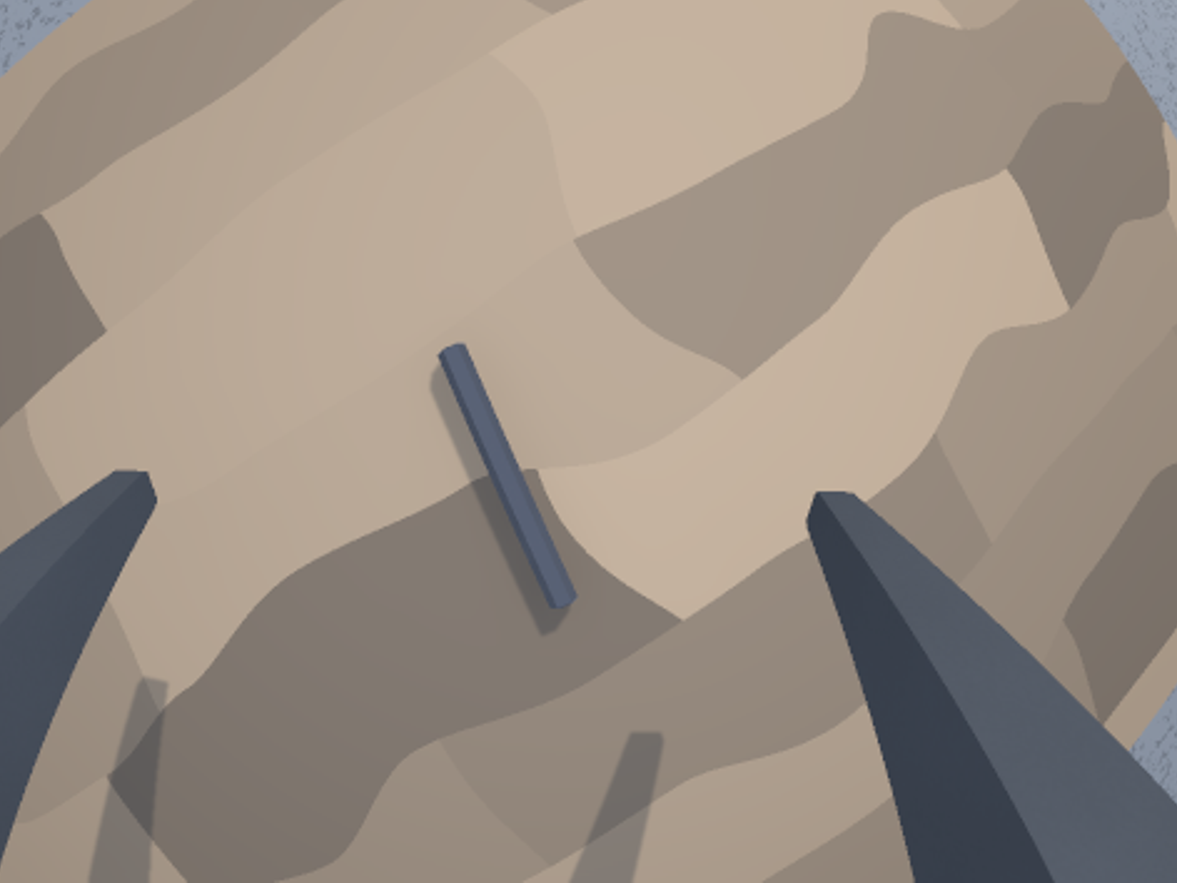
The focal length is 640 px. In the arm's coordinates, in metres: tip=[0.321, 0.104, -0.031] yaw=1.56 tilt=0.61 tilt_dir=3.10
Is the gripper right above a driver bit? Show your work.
Driver bit: at (507, 477)
Going straight down, the gripper lands at: (479, 491)
Offset right in the image ≈ 0.006 m
Offset up in the image ≈ 0.003 m
Image right, in the arm's axes = (cos(yaw), sin(yaw)) = (cos(1.56), sin(1.56)) = (0.011, 1.000)
Image up, in the arm's axes = (-sin(yaw), cos(yaw)) = (-1.000, 0.011)
Move = offset right * image right + offset up * image up = 0.006 * (0.011, 1.000) + 0.003 * (-1.000, 0.011) = (-0.003, 0.006) m
Target = tip + move = (0.321, 0.104) + (-0.003, 0.006) = (0.318, 0.110) m
Distance to move = sqrt((-0.003)^2 + 0.006^2) = 0.007 m
Lined up (within 0.02 m)? 0.007 < 0.02, so yes
